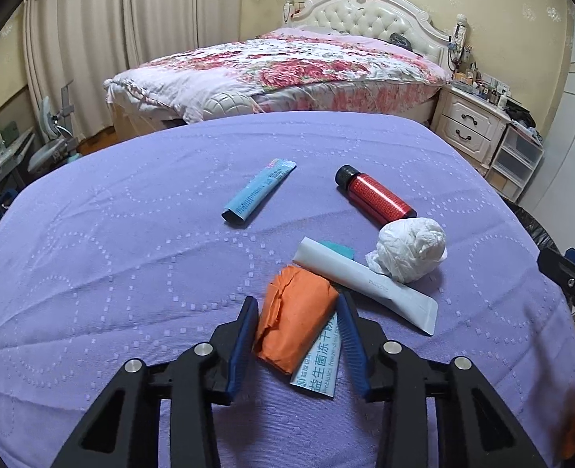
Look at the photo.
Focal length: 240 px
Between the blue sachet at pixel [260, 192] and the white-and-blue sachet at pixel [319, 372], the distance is 13.0 cm.
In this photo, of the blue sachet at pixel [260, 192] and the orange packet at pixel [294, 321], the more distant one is the blue sachet.
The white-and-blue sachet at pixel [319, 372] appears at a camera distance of 9.8 cm.
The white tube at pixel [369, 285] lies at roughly 12.0 cm from the camera.
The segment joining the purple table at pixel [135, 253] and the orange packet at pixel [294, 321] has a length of 12.5 cm.
